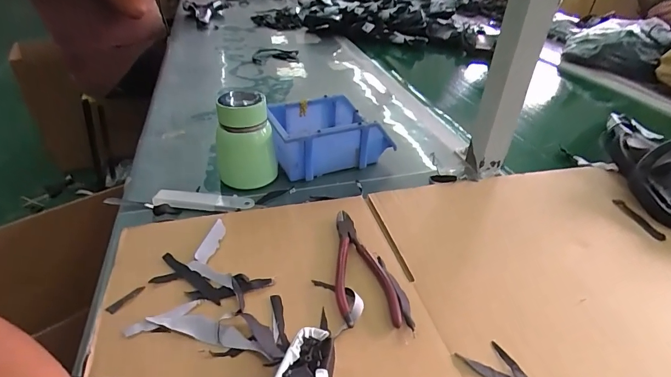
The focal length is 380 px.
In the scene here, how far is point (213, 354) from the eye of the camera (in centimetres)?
32.0

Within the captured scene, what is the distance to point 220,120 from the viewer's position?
0.496m

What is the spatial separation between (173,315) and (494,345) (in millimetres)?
288

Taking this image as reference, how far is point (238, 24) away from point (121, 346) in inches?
43.73

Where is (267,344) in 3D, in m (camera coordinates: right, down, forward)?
(-0.058, 0.134, 0.326)

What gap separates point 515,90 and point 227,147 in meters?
0.396

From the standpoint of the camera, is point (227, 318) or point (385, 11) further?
point (385, 11)

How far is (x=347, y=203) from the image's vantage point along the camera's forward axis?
1.615 feet

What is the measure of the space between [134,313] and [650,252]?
55.7cm

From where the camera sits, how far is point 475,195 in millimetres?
507

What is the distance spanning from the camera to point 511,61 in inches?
18.96

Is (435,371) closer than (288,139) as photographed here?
Yes

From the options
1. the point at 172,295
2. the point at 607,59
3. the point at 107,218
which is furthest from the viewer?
the point at 607,59

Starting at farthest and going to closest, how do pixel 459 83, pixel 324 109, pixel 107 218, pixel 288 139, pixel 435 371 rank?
pixel 459 83 > pixel 107 218 > pixel 324 109 > pixel 288 139 > pixel 435 371

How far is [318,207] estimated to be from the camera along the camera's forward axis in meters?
0.485

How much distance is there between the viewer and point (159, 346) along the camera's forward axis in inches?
12.82

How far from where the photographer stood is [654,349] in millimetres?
341

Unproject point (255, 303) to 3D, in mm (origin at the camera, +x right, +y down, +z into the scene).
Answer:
(-76, 110, 365)

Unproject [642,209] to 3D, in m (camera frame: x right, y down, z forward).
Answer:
(0.403, 0.028, 0.501)

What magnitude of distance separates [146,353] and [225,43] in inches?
37.55

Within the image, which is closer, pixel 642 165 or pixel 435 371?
pixel 435 371

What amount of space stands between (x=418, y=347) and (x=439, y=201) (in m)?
0.221

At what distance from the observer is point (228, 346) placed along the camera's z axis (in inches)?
12.85
